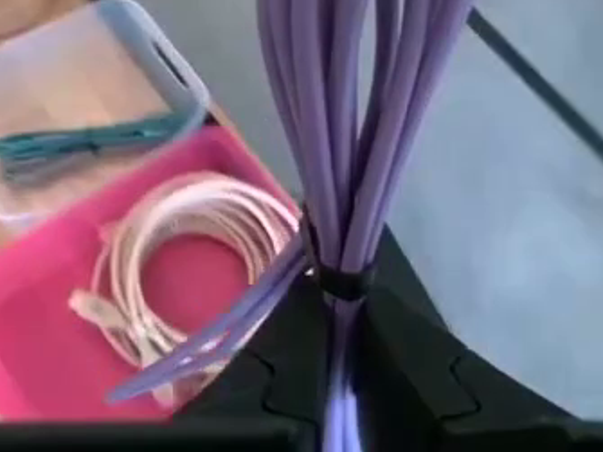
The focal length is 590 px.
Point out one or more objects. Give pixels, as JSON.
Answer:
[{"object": "purple cable", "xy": [355, 96]}, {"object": "green cable", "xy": [81, 146]}]

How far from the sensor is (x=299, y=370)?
0.230ft

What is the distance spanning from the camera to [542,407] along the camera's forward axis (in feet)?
0.210

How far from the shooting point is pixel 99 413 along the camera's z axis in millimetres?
448

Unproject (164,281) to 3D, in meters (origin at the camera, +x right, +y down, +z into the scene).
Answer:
(-0.116, 0.046, 0.490)

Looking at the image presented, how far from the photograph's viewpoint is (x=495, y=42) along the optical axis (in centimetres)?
182.3

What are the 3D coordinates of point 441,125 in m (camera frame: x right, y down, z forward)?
(0.399, -0.290, 1.668)

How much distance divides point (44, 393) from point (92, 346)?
4.8 centimetres

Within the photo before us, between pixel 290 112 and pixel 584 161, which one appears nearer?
pixel 290 112

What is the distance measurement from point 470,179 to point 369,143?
5.256 feet

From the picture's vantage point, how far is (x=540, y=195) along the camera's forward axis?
5.430 feet

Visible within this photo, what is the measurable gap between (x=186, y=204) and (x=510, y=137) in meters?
1.447

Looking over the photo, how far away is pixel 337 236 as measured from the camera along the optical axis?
0.317 feet

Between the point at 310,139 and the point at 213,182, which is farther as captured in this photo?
the point at 213,182

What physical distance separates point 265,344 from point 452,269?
1495 millimetres

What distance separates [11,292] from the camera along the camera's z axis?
460mm

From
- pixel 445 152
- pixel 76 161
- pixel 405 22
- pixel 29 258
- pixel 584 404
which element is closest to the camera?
pixel 405 22

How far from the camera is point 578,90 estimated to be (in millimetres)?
1821
